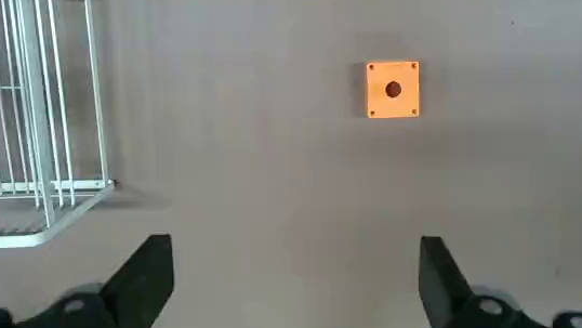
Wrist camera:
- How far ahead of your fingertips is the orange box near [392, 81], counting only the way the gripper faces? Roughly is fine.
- The orange box near [392, 81] is 43 centimetres ahead.
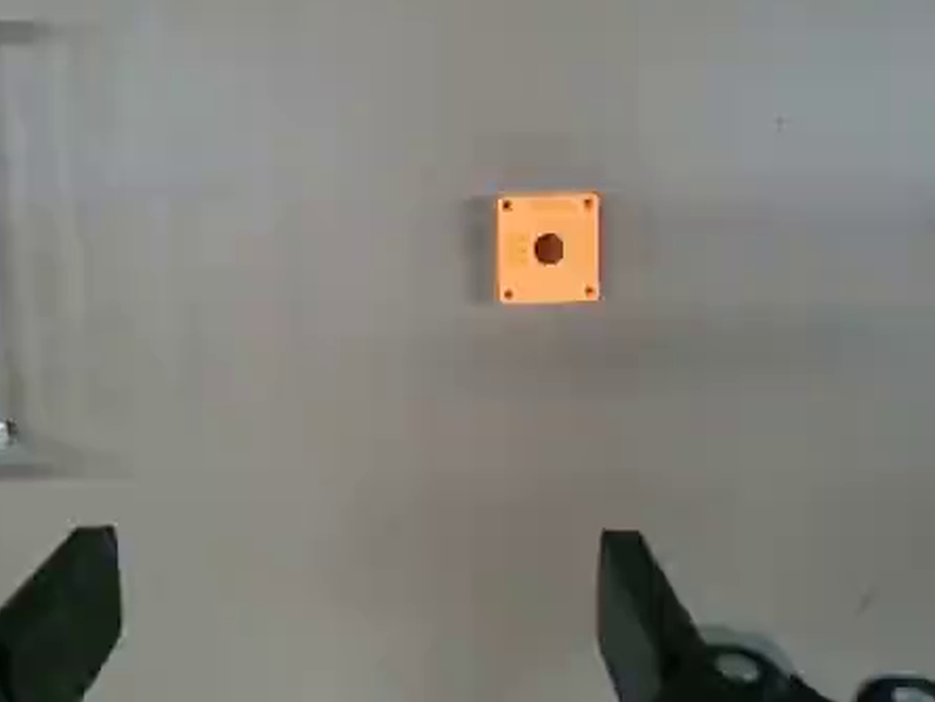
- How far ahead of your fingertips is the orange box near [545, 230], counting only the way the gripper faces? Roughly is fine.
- The orange box near [545, 230] is 43 centimetres ahead.
